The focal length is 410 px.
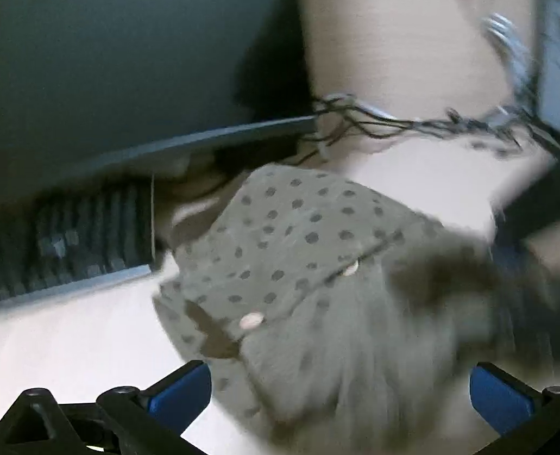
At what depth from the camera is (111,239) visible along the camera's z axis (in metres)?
0.394

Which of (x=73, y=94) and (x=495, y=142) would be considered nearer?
(x=73, y=94)

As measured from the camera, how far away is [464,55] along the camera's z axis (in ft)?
1.846

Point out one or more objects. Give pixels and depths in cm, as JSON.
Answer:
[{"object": "dark monitor", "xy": [94, 44], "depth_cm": 34.6}, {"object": "olive knit cardigan", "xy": [306, 261], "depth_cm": 28.0}, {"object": "black keyboard", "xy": [39, 256], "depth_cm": 39.3}, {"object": "light wooden desk", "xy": [39, 343], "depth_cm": 33.0}]

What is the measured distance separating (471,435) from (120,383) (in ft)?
0.810

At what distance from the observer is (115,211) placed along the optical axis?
41.7 cm

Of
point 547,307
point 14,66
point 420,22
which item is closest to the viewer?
point 547,307

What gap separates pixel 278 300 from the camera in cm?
26.2

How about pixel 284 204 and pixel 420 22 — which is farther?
pixel 420 22

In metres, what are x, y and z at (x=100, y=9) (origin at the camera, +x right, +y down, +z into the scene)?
(-0.180, -0.214, 0.332)

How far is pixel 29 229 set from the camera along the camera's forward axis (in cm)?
41.7

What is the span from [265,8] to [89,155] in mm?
227

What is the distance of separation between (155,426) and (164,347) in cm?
24.1

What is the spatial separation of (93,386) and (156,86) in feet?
0.897

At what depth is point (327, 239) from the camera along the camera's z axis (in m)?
0.292

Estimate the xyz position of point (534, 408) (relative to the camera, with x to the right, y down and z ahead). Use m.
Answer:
(0.062, 0.044, 0.080)

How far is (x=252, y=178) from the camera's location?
388 mm

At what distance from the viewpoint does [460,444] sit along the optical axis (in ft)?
0.634
